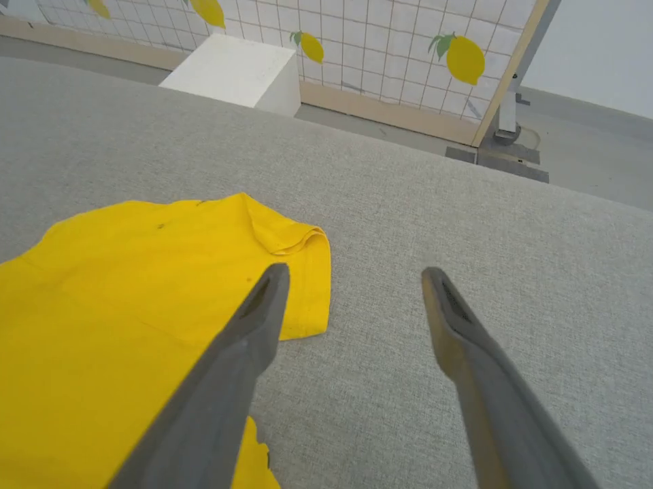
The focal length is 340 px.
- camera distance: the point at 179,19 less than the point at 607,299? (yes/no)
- No
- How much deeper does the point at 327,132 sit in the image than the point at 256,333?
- Roughly 9.8 in
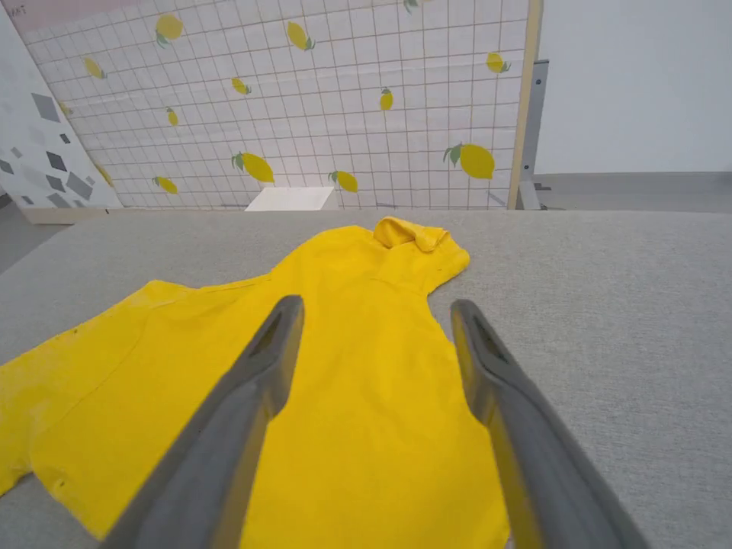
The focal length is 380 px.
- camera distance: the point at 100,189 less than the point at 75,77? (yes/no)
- No
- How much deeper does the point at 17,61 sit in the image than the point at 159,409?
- Roughly 27.0 in
